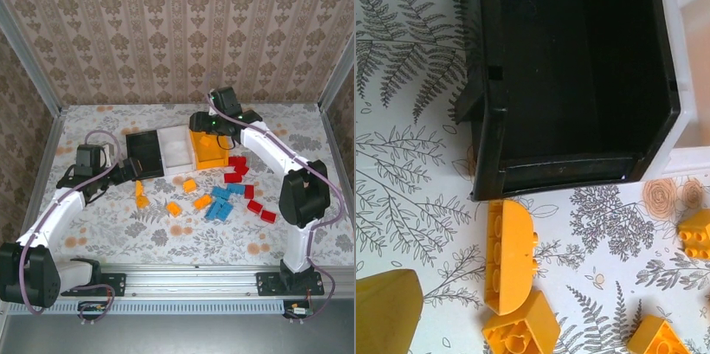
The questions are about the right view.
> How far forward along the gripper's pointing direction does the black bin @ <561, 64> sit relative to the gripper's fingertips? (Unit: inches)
approx. 7.7 in
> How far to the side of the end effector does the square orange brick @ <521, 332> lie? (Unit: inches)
1.4 in left
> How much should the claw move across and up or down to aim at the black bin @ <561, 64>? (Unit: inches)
0.7 in left, 0.9 in up
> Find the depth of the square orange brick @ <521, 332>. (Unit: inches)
approx. 7.7 in
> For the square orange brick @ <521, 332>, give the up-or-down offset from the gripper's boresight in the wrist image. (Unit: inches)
4.1 in down
